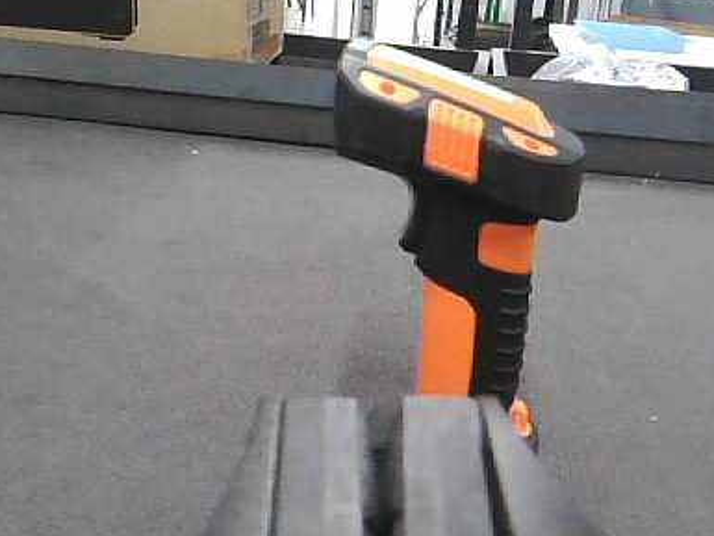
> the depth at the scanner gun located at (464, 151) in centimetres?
Roughly 32.8 cm.
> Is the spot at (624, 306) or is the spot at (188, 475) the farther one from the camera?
The spot at (624, 306).
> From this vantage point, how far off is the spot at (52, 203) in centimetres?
Roughly 72.3 cm.
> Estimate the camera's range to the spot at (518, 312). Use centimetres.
Roughly 36.7 cm.
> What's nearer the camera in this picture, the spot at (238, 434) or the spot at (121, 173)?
The spot at (238, 434).
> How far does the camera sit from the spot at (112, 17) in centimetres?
Roughly 95.2 cm.
